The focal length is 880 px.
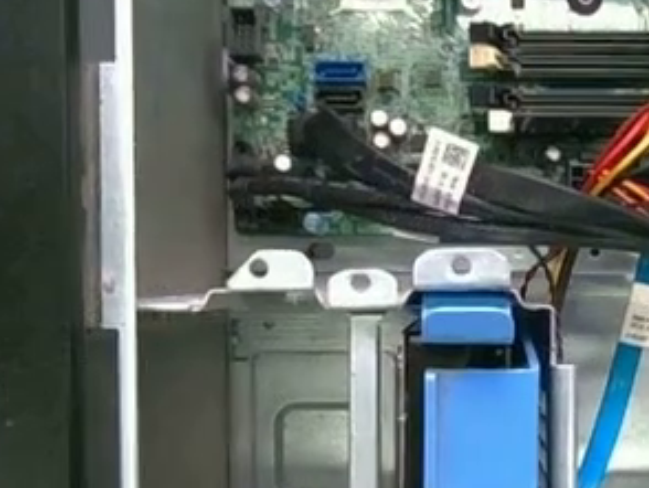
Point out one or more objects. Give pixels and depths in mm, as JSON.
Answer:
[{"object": "disk", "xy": [484, 414], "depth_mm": 154}]

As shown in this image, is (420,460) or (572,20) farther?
(572,20)

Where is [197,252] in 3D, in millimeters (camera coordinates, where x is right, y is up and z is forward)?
(-36, -3, 266)

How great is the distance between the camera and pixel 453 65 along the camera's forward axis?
0.297 meters

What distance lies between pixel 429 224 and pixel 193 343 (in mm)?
86

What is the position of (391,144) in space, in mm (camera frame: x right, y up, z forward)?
(23, 33, 296)

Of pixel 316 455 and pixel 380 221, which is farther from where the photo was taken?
pixel 316 455

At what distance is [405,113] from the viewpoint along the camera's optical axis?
298 mm

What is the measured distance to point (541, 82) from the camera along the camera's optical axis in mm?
286

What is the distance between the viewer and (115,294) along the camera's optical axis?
6.06 inches

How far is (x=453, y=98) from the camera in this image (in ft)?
0.971

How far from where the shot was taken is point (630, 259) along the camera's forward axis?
30.1cm

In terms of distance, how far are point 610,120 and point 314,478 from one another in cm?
15.9

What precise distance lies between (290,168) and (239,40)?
4.6 centimetres

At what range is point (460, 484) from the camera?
0.505 feet

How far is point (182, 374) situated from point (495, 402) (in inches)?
5.00

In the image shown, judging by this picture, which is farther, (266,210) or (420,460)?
(266,210)

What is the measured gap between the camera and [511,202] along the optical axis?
22.2 centimetres
